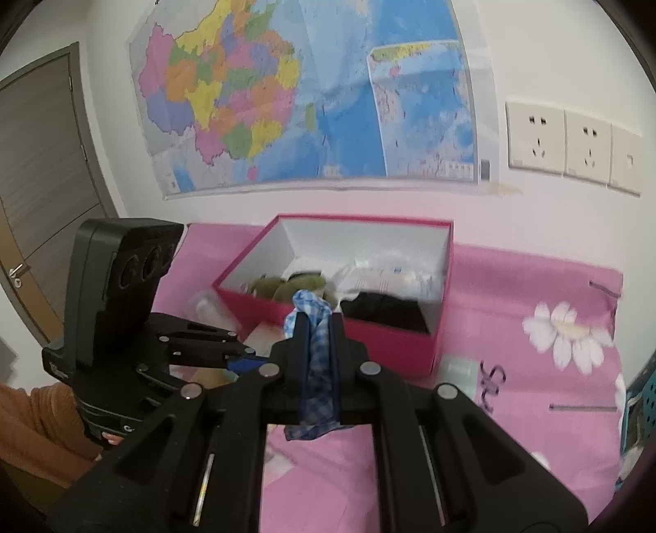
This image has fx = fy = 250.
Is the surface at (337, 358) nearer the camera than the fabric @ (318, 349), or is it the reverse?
That's the surface at (337, 358).
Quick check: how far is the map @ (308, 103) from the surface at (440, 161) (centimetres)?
Looks like 21.4cm.
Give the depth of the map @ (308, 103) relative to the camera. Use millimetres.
Approximately 336mm.
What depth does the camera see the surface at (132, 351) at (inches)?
About 4.3in from the camera.
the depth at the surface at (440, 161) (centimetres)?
I'd say 29.2cm.
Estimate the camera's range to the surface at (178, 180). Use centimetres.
Looks like 66.2cm.
